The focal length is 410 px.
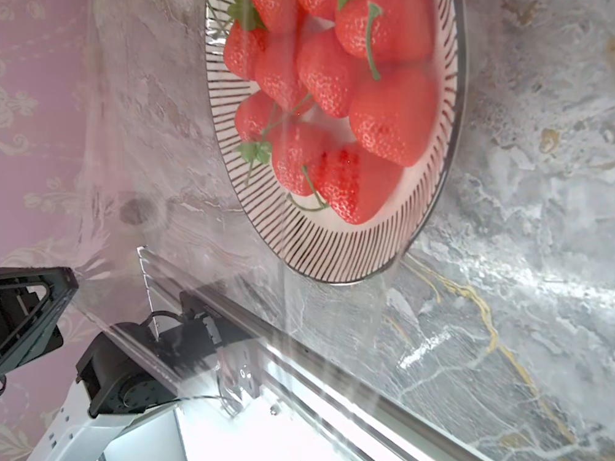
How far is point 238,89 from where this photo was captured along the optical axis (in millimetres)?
277

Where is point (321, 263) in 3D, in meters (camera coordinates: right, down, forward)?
(0.008, 0.019, 0.250)

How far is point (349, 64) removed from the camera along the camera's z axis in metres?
0.189

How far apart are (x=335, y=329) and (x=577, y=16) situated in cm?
22.9

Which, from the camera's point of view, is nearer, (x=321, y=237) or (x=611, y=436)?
(x=611, y=436)

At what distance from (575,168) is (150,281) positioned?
2.309 ft

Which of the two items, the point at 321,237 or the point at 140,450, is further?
the point at 140,450

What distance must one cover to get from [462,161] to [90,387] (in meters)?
0.424

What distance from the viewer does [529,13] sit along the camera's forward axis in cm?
16.4

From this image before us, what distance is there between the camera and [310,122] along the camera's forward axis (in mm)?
231

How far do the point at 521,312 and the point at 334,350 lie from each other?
0.160m

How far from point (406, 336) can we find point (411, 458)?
0.089 metres

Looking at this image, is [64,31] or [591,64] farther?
[64,31]

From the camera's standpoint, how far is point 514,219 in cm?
18.6

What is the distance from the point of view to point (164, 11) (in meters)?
0.420

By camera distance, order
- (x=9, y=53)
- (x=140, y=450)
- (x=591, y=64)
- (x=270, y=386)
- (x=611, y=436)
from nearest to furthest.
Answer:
(x=591, y=64), (x=611, y=436), (x=270, y=386), (x=9, y=53), (x=140, y=450)

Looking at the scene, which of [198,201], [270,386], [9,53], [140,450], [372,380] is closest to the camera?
[372,380]

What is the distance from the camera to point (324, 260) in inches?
9.82

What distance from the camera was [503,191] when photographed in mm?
187

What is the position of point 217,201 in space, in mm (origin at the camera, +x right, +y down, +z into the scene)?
(-94, -27, 429)

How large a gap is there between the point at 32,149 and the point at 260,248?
1.564 ft

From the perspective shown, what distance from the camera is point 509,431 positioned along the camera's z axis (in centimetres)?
21.2

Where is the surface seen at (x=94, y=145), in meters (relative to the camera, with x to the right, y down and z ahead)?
(-0.353, -0.130, 0.688)
